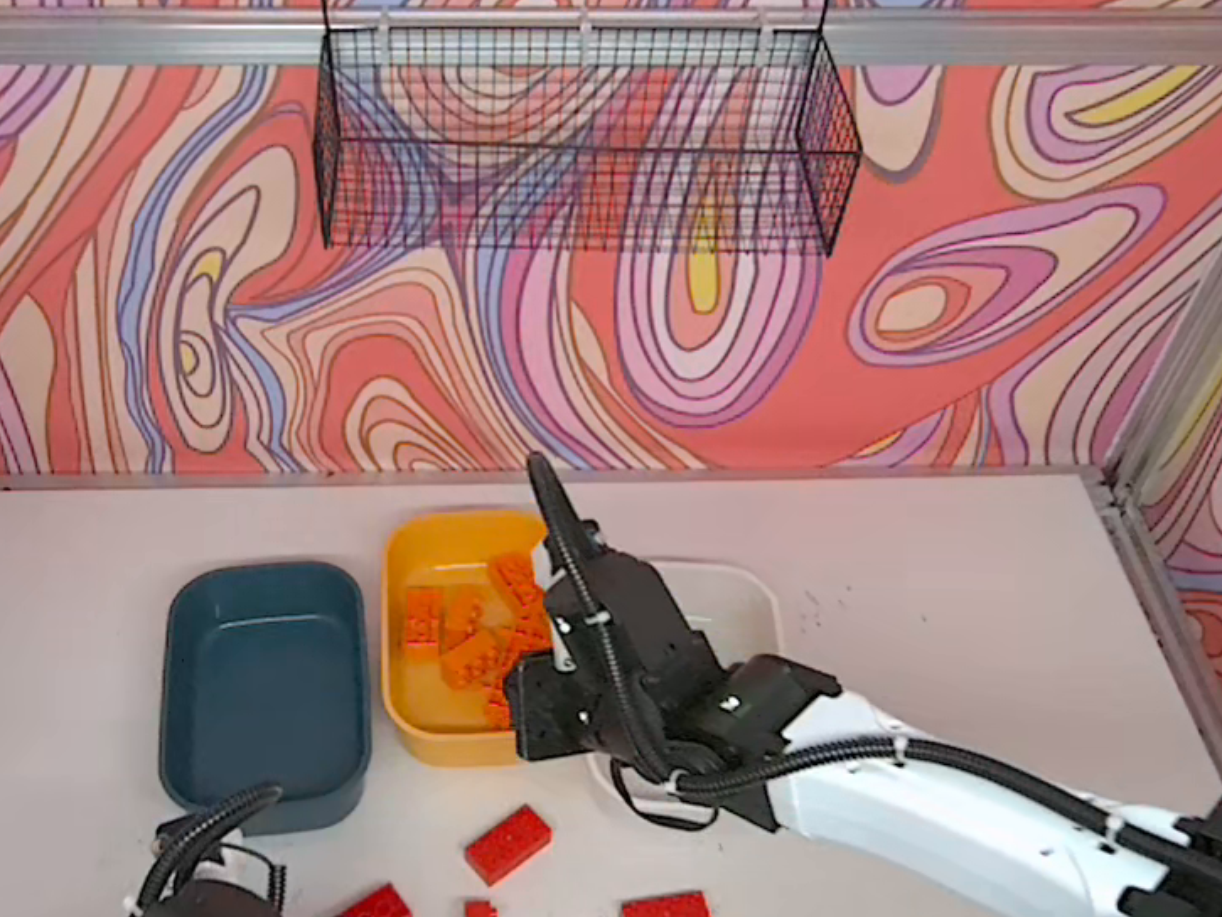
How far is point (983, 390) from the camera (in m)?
1.228
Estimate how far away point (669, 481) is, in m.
1.284
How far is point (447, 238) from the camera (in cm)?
110.0
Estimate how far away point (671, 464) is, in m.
1.287
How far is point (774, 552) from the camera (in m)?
1.201
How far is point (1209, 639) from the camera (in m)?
1.171
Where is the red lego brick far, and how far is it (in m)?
(499, 848), 0.971 m
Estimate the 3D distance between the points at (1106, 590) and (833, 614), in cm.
27.3
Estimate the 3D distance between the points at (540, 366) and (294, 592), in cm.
33.4
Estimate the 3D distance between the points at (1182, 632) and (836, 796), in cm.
79.1
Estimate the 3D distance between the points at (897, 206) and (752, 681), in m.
0.606
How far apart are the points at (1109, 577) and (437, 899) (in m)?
0.725
